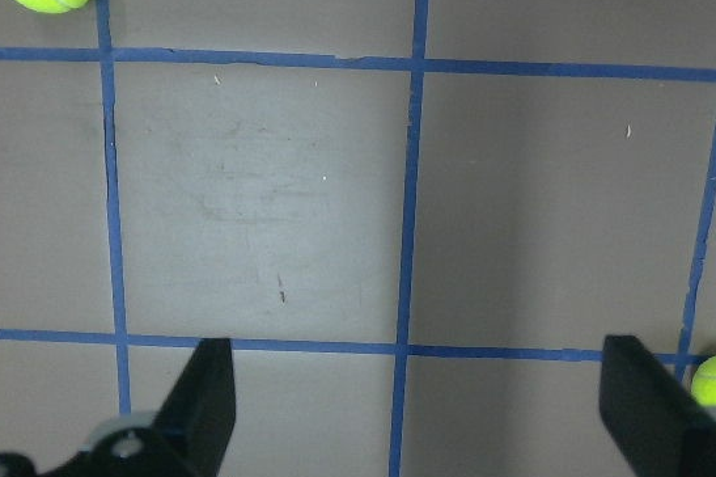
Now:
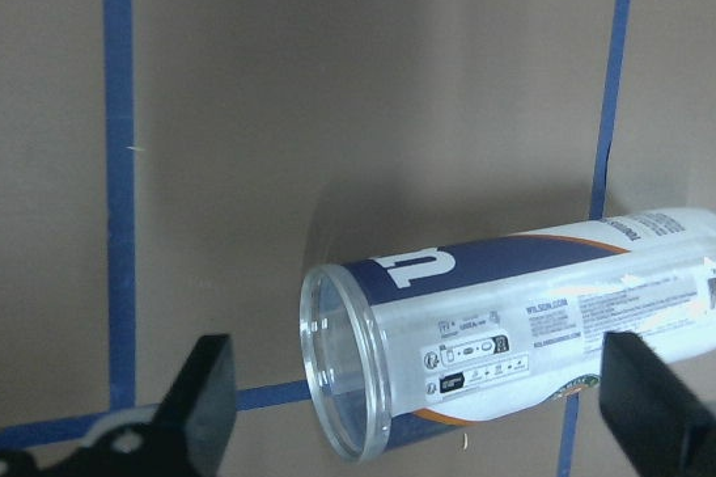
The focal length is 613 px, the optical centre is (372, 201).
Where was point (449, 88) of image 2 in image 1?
out of view
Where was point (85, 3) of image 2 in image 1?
out of view
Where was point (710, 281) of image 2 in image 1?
out of view
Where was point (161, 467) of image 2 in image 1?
on the gripper
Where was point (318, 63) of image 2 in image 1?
out of view
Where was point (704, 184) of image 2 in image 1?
out of view
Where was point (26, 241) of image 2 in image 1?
out of view
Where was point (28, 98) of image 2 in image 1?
out of view
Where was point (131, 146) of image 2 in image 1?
out of view
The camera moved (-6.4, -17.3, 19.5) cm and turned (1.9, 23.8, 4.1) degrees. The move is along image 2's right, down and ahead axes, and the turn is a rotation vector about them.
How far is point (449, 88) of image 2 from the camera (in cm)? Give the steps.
In image 1: out of view, so can't triangulate
Estimated depth ≈ 28.4 cm
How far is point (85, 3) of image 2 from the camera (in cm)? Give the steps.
In image 1: out of view, so can't triangulate
Estimated depth ≈ 21.8 cm
